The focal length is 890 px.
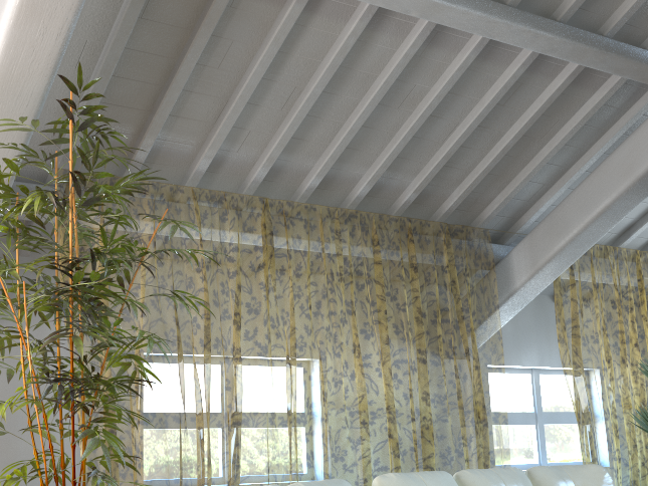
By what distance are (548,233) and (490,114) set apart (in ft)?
3.92

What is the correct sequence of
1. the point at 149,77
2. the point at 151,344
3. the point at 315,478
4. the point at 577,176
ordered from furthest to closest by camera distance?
1. the point at 315,478
2. the point at 577,176
3. the point at 149,77
4. the point at 151,344

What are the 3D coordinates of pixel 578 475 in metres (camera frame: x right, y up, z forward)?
(1.25, -1.14, 4.45)

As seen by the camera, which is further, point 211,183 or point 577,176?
point 577,176

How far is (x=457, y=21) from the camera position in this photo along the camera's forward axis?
16.5 ft

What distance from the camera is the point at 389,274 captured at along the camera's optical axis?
10.7 m

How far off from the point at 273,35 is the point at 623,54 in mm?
2283

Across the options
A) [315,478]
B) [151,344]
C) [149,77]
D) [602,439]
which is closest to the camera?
[151,344]

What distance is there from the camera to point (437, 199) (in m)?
6.82

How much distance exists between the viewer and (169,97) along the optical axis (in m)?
5.09

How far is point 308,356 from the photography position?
10.6 metres

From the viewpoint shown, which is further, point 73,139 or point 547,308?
point 547,308

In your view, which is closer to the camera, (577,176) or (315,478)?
(577,176)

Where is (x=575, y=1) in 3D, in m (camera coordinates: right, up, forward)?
(1.50, 1.44, 5.48)

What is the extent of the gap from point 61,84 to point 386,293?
737 cm

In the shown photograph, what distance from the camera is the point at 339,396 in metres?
10.8

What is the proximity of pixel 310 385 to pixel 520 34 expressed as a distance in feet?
20.5

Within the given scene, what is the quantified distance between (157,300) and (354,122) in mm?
4933

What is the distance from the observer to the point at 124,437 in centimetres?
1031

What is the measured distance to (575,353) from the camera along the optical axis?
17.5 m

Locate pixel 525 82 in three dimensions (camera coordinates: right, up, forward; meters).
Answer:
(1.33, 1.06, 6.05)

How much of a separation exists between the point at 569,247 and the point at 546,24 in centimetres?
198

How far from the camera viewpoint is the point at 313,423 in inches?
423
